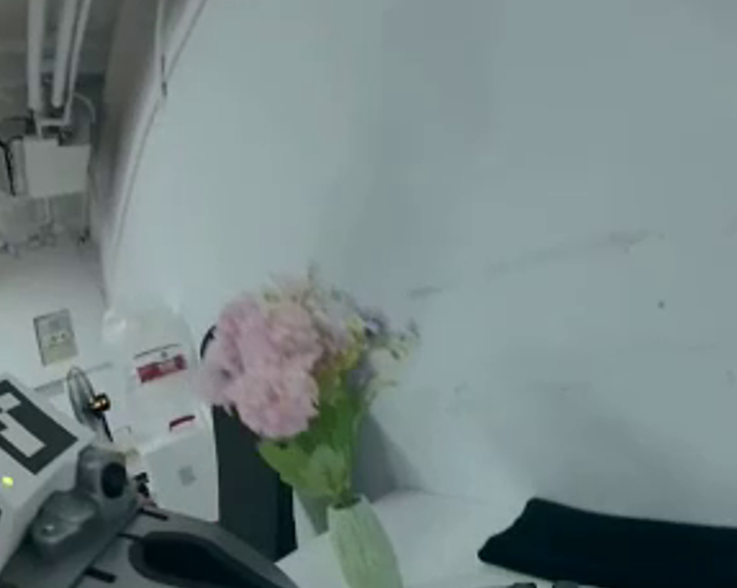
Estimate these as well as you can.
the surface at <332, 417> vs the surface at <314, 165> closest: surface at <332, 417>
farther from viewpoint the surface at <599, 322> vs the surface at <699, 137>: surface at <599, 322>
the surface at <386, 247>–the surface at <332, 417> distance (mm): 309
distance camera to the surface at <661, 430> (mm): 276
